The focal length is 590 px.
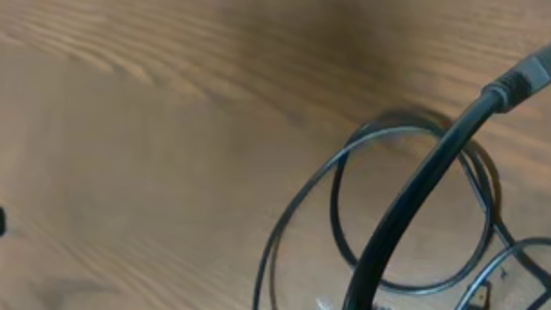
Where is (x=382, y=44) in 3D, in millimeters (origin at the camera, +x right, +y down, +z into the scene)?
(83, -85, 442)

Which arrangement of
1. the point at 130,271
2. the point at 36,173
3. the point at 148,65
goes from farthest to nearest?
the point at 36,173 > the point at 148,65 > the point at 130,271

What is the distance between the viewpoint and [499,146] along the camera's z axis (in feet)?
1.23

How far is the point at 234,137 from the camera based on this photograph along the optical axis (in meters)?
0.50

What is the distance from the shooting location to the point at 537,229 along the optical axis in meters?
0.35

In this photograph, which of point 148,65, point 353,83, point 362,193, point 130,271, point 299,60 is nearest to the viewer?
point 362,193

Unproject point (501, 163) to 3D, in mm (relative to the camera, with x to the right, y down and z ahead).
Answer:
(149, 5, 370)

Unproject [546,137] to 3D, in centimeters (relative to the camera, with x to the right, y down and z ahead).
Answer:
(17.4, -1.1, 35.8)

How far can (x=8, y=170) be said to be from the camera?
651 millimetres

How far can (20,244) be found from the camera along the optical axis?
1.995ft

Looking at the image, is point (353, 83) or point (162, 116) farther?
point (162, 116)

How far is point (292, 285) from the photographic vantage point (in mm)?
431

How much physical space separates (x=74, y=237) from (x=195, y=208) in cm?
14.2

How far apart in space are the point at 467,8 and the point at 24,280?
18.81 inches

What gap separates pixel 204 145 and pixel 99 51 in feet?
0.62

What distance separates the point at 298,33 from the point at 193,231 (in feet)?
0.61

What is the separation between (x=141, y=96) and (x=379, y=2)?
246 millimetres

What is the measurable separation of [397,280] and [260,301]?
0.11 m

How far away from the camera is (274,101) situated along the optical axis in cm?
48.3

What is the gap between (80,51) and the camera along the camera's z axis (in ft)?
2.10

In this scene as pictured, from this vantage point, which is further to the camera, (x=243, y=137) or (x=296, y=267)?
(x=243, y=137)

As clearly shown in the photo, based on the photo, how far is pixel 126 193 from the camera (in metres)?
0.55

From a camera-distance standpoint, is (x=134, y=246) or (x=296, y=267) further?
(x=134, y=246)
